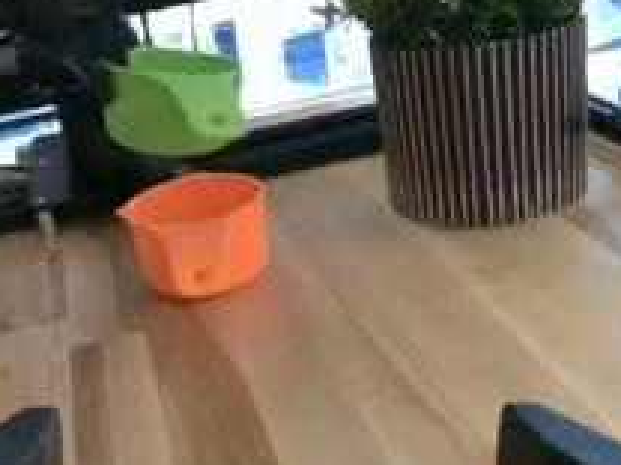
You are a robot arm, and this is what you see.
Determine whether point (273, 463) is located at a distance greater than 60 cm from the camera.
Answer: no
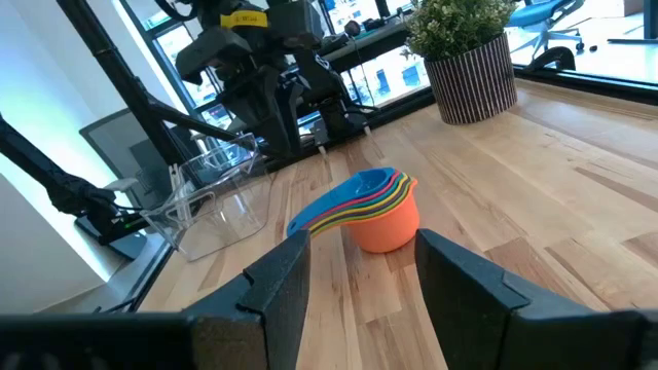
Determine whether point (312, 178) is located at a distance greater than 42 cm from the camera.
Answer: yes
